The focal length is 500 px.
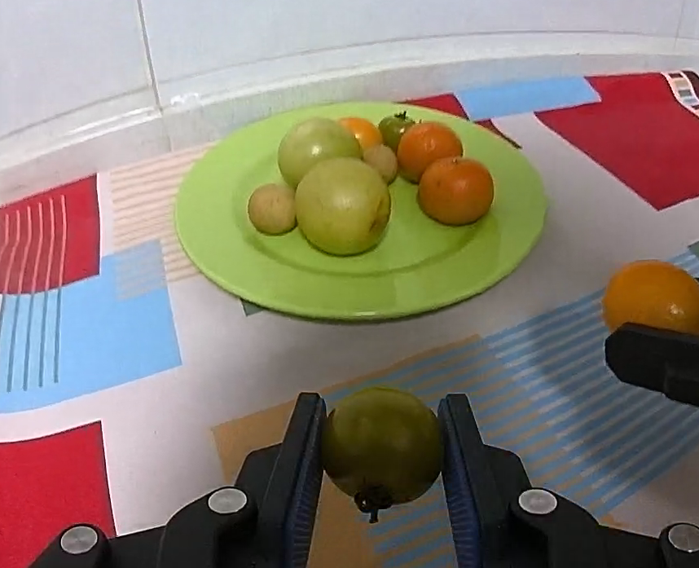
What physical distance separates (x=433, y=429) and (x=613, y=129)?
0.386 m

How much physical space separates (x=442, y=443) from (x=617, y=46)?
0.520 meters

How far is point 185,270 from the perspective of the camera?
0.889ft

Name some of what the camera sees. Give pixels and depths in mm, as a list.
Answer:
- green plate (453, 282): 235 mm
- green tomato (384, 445): 101 mm

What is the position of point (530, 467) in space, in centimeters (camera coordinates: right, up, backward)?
(7.0, -7.3, -17.8)

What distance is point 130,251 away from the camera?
11.23 inches

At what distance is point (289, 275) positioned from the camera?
0.806 ft

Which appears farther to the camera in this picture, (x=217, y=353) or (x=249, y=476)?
(x=217, y=353)

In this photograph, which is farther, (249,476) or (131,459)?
(131,459)

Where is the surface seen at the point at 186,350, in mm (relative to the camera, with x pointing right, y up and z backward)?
(-78, -31, -230)

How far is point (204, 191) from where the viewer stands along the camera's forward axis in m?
0.295

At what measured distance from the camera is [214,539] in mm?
70

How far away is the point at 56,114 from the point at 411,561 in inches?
14.10

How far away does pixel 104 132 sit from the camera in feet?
1.052

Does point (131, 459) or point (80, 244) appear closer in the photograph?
point (131, 459)

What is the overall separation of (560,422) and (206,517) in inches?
6.45

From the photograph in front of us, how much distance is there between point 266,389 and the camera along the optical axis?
213 millimetres

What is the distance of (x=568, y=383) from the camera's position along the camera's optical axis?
20.6cm
